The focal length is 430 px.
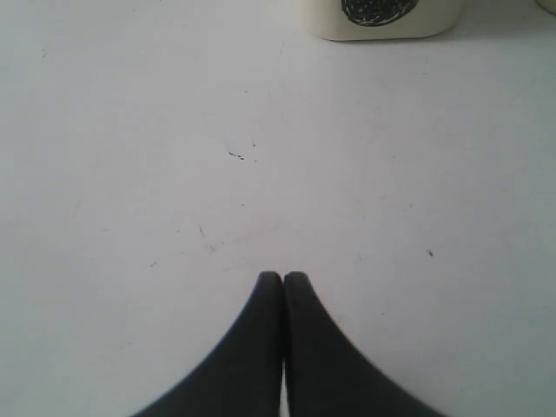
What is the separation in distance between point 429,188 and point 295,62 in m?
0.18

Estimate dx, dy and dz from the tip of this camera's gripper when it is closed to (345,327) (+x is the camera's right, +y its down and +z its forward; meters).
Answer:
(0.033, 0.038, 0.099)

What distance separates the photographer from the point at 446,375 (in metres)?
0.20

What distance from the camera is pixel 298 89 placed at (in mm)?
367

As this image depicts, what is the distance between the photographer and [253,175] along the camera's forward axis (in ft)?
0.98

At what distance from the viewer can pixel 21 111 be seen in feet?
1.21

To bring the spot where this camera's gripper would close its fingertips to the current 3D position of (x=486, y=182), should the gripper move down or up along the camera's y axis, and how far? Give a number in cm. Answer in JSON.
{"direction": "up", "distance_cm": 3.7}

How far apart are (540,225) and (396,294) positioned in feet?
0.33

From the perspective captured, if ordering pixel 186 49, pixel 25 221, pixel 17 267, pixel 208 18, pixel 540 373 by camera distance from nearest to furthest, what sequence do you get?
pixel 540 373
pixel 17 267
pixel 25 221
pixel 186 49
pixel 208 18

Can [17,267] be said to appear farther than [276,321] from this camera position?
Yes

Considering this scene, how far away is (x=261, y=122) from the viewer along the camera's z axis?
0.34 meters

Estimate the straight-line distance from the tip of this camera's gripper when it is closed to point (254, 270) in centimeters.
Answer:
12.7

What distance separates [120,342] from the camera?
221mm

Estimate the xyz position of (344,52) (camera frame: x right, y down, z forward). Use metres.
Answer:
(0.064, -0.128, 0.403)

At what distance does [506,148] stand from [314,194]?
0.14 meters

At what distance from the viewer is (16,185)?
305 mm

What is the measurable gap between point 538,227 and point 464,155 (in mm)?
69

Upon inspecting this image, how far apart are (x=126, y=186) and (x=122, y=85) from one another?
0.436ft

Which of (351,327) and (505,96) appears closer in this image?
(351,327)

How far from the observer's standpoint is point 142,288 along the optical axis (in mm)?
241

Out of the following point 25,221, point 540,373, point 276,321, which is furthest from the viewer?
point 25,221

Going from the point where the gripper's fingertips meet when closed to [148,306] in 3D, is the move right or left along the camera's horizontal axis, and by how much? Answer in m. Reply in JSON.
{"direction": "left", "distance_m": 0.071}

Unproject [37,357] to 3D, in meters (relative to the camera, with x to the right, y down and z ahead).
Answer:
(-0.121, 0.085, 0.219)

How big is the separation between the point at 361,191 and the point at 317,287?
0.257ft

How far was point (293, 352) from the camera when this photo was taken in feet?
0.26

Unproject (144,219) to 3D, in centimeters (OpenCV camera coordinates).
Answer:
(-8.5, 1.9, 27.6)
